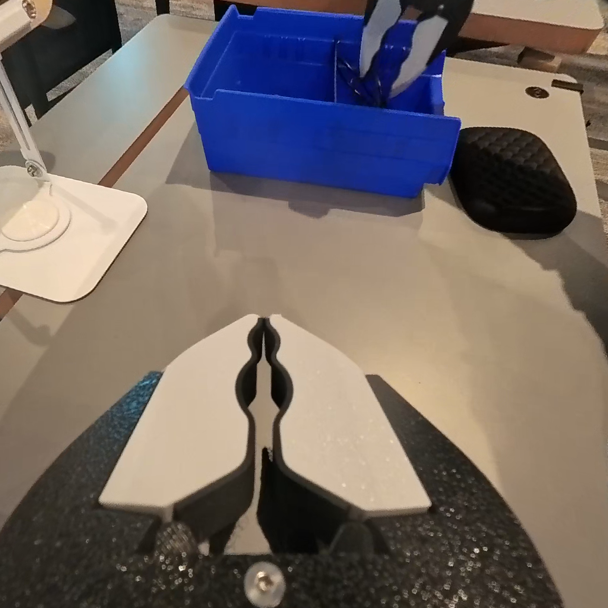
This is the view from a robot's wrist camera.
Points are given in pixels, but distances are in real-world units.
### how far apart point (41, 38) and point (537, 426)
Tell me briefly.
Around 50.1 in, point to point.

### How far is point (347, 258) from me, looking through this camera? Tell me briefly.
Depth: 15.8 in.

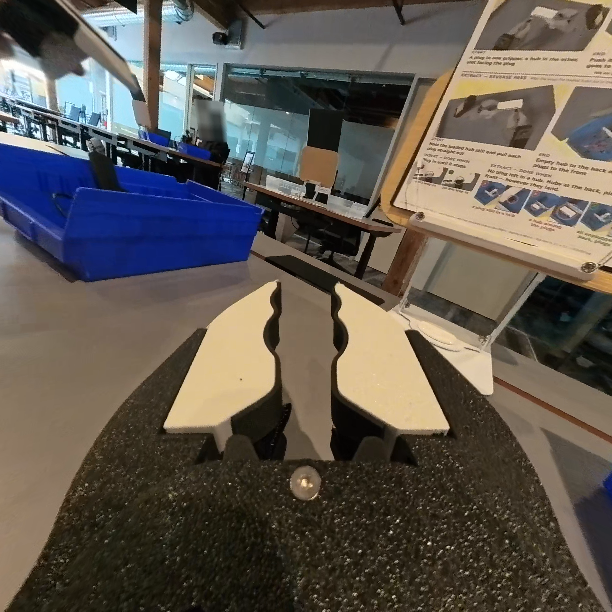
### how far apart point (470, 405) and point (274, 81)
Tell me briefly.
Around 228.6 in, point to point.

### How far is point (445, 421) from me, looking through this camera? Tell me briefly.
Depth: 2.5 in.

